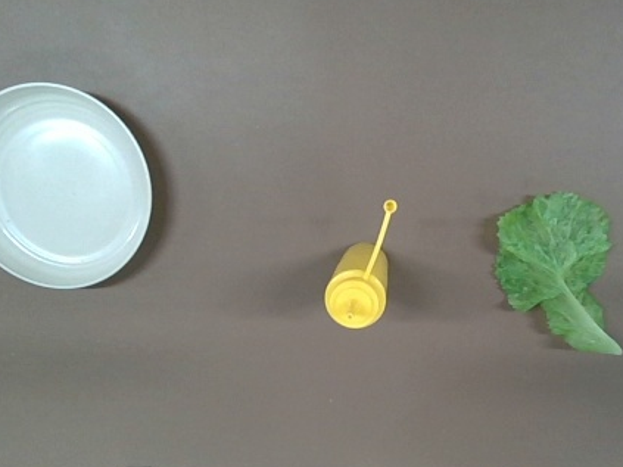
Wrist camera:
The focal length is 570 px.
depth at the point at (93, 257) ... 60.4 centimeters
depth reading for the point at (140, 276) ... 60.9 centimeters
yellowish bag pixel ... can't see any yellowish bag
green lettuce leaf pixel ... (554, 262)
